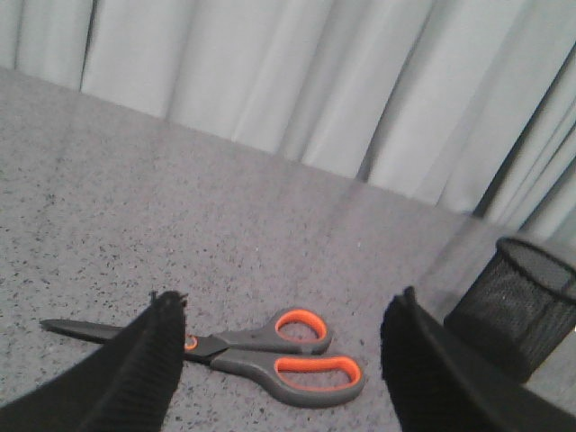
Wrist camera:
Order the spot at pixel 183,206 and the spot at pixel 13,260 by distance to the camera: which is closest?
The spot at pixel 13,260 is nearer the lens.

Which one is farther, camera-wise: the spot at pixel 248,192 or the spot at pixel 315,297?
The spot at pixel 248,192 is further.

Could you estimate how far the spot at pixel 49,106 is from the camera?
That's 50.1 cm.

